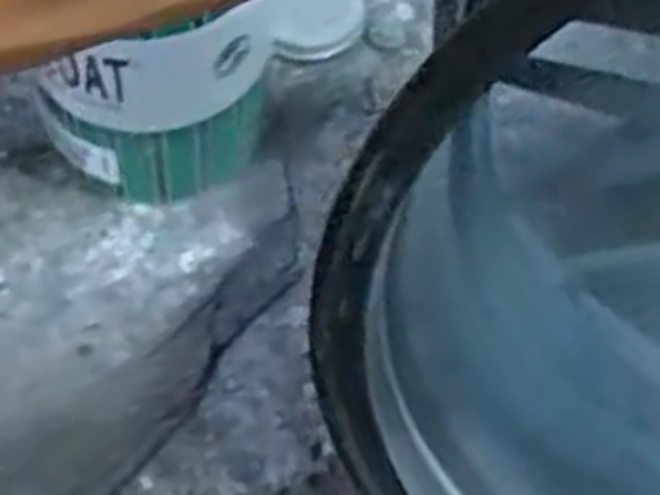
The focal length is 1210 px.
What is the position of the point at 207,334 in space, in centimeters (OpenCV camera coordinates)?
(-8.0, 5.7, 79.0)

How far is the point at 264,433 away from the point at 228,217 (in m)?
0.154

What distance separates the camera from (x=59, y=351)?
78.8cm

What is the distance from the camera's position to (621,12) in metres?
0.627

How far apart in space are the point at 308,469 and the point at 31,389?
185mm

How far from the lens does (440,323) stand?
1.970ft

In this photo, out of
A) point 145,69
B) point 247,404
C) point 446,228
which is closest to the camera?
point 446,228

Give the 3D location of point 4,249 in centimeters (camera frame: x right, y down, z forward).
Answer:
(-22.1, 0.1, 80.9)

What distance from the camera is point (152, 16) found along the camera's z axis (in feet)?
0.849

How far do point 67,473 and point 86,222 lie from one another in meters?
0.176

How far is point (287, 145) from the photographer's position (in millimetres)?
853

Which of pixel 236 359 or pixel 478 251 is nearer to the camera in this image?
pixel 478 251

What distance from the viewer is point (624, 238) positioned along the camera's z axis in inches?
28.62

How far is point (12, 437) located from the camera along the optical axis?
752mm

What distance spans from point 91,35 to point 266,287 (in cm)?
56.1

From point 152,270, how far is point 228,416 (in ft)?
0.371

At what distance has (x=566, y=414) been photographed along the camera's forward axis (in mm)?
647

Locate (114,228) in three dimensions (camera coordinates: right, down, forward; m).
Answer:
(-0.148, -0.013, 0.824)

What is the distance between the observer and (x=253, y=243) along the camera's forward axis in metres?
0.827

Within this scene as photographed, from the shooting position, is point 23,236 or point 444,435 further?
point 23,236

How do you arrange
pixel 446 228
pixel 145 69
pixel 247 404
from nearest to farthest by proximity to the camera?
pixel 446 228 → pixel 145 69 → pixel 247 404

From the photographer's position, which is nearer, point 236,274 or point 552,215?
point 552,215

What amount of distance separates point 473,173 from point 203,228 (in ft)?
0.911
